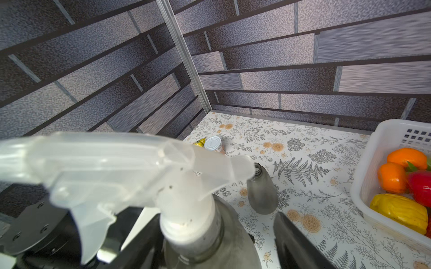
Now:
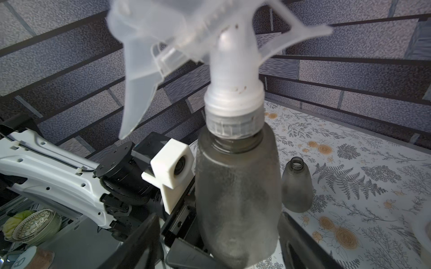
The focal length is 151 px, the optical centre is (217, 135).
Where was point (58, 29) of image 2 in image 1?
out of view
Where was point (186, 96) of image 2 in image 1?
[137, 126]
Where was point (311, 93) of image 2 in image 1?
[256, 99]
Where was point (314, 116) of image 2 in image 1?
[263, 119]
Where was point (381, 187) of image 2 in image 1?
[325, 168]
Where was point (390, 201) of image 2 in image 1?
[334, 178]
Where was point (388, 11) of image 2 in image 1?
[293, 28]
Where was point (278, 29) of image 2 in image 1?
[215, 49]
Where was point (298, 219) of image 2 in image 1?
[270, 220]
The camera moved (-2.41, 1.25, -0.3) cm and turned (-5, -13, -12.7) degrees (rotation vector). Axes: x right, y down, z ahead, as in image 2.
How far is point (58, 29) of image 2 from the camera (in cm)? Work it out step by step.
Match in image 1: out of view, so can't triangulate
Depth by eye: about 42.4 cm
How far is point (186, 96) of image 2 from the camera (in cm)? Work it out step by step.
Match in image 1: (137, 126)
Lens distortion: small
Corrected for the turn = (137, 126) rotated by (5, 13, 12.7) degrees = (181, 101)
Parallax in x = 181 - 186 = -5 px, too small to triangulate
Depth by eye: about 71.1 cm
